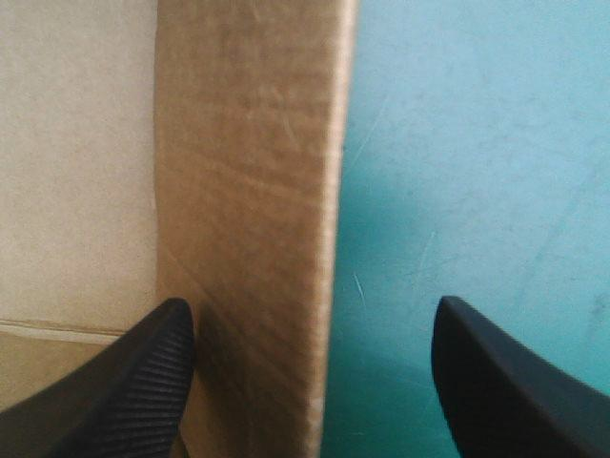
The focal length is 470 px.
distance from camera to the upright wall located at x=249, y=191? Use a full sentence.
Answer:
The camera sees the upright wall located at x=249, y=191 at a depth of 4.1 in.
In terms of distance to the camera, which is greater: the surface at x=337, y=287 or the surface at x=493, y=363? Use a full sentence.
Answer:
Given the surface at x=337, y=287 and the surface at x=493, y=363, the farther one from the lens is the surface at x=337, y=287.
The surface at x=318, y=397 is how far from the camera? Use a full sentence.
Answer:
Measured from the camera, the surface at x=318, y=397 is 3.4 in away.
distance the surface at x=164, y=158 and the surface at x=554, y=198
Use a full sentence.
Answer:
The distance of the surface at x=164, y=158 from the surface at x=554, y=198 is about 5.7 in.
